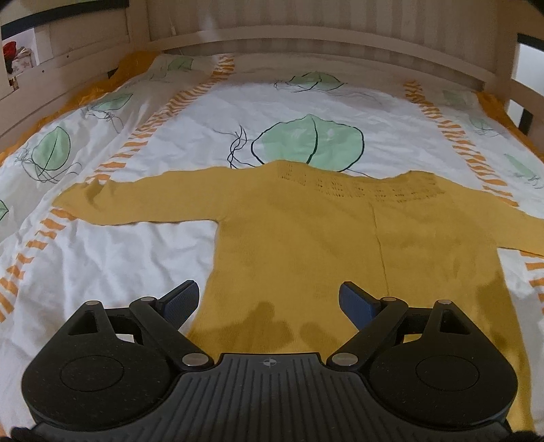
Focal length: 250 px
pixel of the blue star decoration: not in frame
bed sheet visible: true
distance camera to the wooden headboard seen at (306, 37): 882 millimeters
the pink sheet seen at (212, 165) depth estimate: can't see any pink sheet
